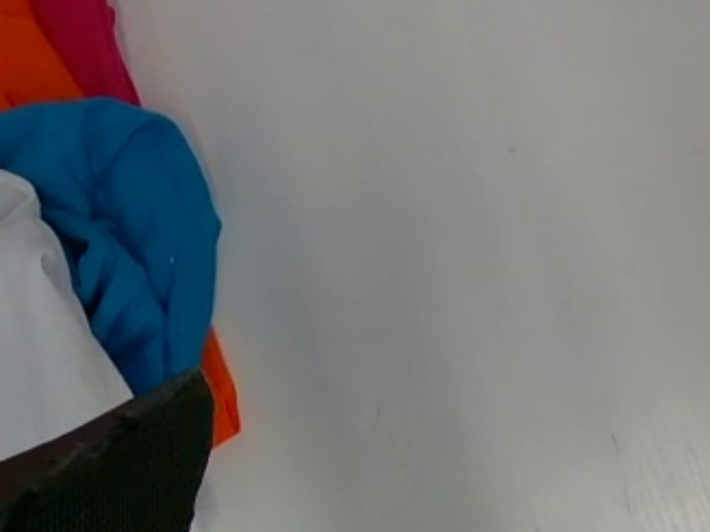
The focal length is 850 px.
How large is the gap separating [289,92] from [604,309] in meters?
0.200

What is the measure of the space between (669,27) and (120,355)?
316mm

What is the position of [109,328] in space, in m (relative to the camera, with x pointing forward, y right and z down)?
(0.409, -0.112, 0.029)

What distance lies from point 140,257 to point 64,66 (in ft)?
0.361

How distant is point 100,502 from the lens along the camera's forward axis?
11.1 centimetres

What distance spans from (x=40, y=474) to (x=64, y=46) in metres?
0.399

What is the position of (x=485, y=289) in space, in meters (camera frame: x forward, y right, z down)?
(0.419, 0.065, 0.012)

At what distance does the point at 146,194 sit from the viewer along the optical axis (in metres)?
0.433

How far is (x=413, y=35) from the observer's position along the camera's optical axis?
0.447 meters

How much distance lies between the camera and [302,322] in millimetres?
440

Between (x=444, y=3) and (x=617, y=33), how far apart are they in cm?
9.2

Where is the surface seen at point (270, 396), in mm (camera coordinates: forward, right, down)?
(439, -42, 66)

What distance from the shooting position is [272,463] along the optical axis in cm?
43.4

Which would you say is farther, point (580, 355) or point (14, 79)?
point (14, 79)

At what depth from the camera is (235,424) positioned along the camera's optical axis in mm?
436

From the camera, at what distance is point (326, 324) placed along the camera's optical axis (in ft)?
1.434

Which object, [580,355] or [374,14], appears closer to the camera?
[580,355]

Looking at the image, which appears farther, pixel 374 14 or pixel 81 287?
pixel 374 14

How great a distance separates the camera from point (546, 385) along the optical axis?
1.327 feet

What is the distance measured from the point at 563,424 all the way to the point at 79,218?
24.6 cm

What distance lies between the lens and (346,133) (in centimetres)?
44.9
